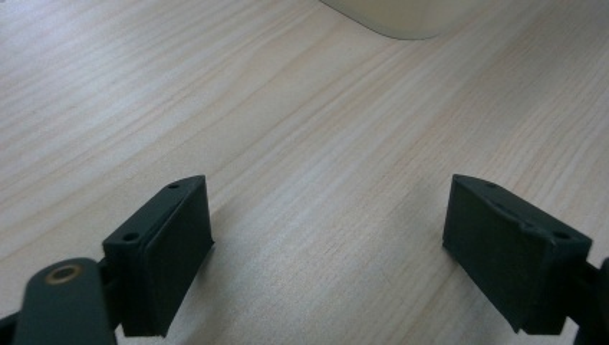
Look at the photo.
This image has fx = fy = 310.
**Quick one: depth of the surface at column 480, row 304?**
12 centimetres

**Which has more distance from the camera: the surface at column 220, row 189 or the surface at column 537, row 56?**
the surface at column 537, row 56

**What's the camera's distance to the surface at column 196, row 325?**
11 centimetres

